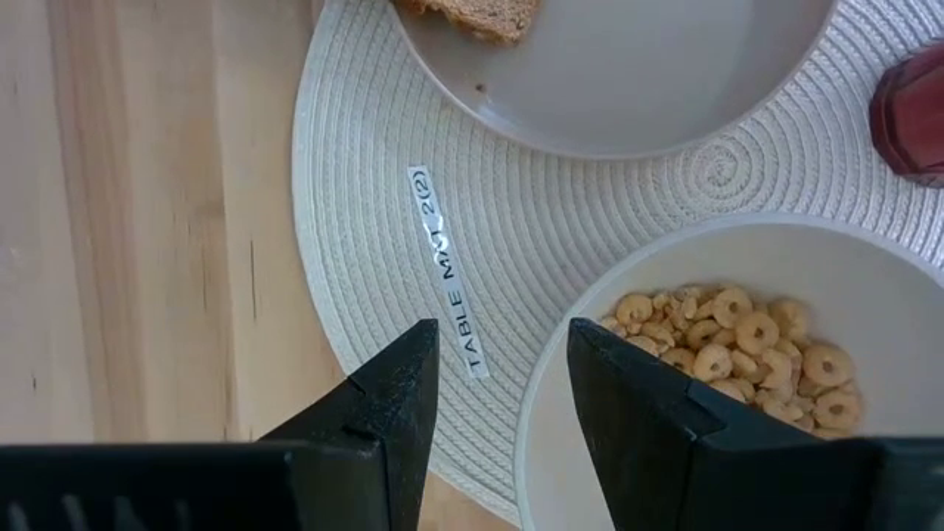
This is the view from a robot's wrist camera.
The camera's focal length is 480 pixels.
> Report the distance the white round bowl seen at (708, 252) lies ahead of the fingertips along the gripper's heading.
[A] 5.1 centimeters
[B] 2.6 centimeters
A
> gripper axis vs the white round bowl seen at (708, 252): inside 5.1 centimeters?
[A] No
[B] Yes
A
